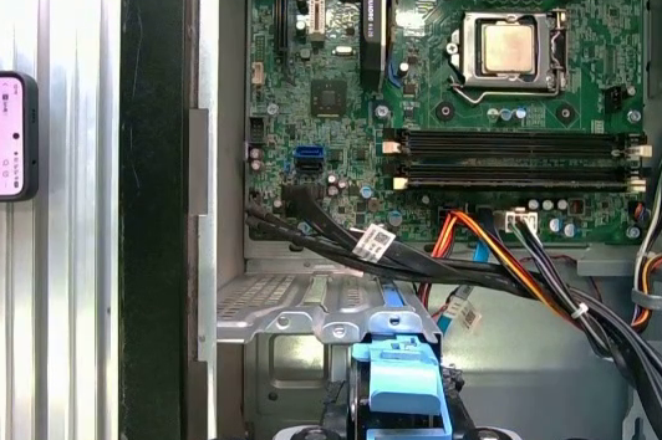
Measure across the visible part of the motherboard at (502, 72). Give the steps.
True span ≈ 24.4 cm
Edge pixels: (250, 72), (645, 72)
Apparent span = 645 - 250 = 395 px
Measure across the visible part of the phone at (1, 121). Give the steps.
True span ≈ 7.8 cm
Edge pixels: (1, 72), (1, 200)
Apparent span = 200 - 72 = 128 px
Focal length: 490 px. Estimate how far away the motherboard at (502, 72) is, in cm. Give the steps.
Distance from the camera = focal length × true span / apparent span = 490 × 24.4 / 395 = 30.3 cm
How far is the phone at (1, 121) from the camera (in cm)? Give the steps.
Distance from the camera = focal length × true span / apparent span = 490 × 7.8 / 128 = 29.9 cm
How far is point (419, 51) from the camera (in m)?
0.300
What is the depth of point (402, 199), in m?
0.297
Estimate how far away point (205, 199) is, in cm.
14.8
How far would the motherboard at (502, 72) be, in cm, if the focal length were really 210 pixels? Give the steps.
Distance from the camera = focal length × true span / apparent span = 210 × 24.4 / 395 = 13.0 cm
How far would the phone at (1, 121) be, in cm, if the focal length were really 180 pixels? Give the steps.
Distance from the camera = focal length × true span / apparent span = 180 × 7.8 / 128 = 11.0 cm
